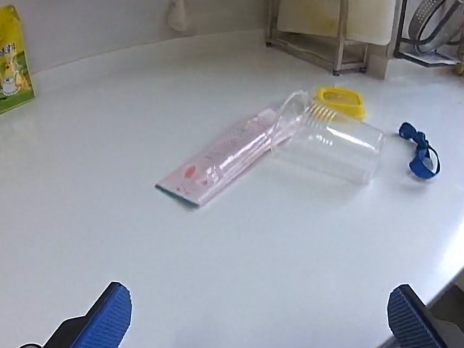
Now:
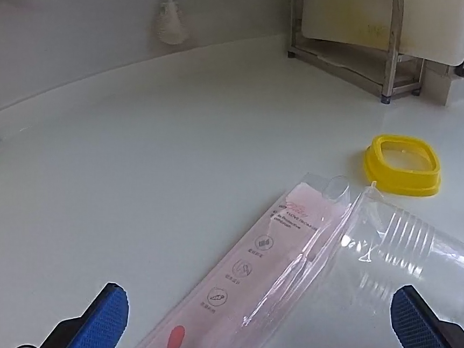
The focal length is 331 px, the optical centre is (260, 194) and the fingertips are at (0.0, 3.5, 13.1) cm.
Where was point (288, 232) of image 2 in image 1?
[257, 127]
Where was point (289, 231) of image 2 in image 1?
[257, 126]
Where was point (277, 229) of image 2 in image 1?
[250, 125]
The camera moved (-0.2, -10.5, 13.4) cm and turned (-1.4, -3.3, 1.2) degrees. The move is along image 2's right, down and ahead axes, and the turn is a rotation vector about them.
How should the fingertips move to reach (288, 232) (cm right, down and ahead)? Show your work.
Same point in image 1: (257, 127)
Lens distortion: small
Corrected for the turn = (257, 127) rotated by (1.4, 3.3, -1.2) degrees = (275, 118)
Disparity in y = 118 - 232 = -114 px
Pixels from centre = 118 - 194 = -76 px
Depth = (focal length * move down - pixels from centre * move ahead) / disparity = (331 * (-10.5) - (-76) * 13.4) / (-114) = (-3475.5 - (-1018.4)) / (-114) = -2457.1 / (-114) = 21.6 cm
Right of the camera = (x - centre x) * depth / focal length = (288 - 260) * 21.6 / 331 = 1.8 cm
Down from the camera = (y - centre y) * depth / focal length = (232 - 194) * 21.6 / 331 = 2.5 cm
Offset = (right, down, depth) - fingertips = (1.8, 2.5, 21.6) - (0.0, 3.5, 13.1) = (1.8, -1.0, 8.5) cm
Between the fingers? no
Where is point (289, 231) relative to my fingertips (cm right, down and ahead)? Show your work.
Same point in image 1: (257, 126)
Lens distortion: small
Corrected for the turn = (257, 126) rotated by (1.4, 3.3, -1.2) degrees = (275, 117)
Disparity in y = 117 - 231 = -114 px
Pixels from centre = 117 - 194 = -77 px
Depth = (focal length * move down - pixels from centre * move ahead) / disparity = (331 * (-10.5) - (-77) * 13.4) / (-114) = (-3475.5 - (-1031.8)) / (-114) = -2443.7 / (-114) = 21.4 cm
Right of the camera = (x - centre x) * depth / focal length = (289 - 260) * 21.4 / 331 = 1.9 cm
Down from the camera = (y - centre y) * depth / focal length = (231 - 194) * 21.4 / 331 = 2.4 cm
Offset = (right, down, depth) - fingertips = (1.9, 2.4, 21.4) - (0.0, 3.5, 13.1) = (1.9, -1.1, 8.3) cm
Between the fingers? no
